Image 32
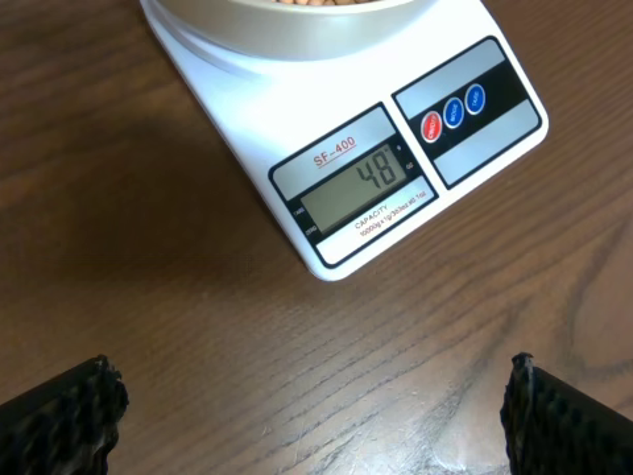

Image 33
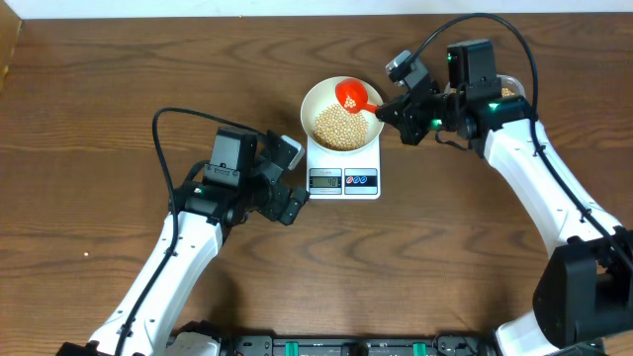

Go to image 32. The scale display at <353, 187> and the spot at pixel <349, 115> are 34 mm apart.
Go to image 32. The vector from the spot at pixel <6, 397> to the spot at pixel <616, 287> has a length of 314 mm.
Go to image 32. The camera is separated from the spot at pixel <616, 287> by 240 mm.
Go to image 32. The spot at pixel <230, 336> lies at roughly 205 mm from the camera.
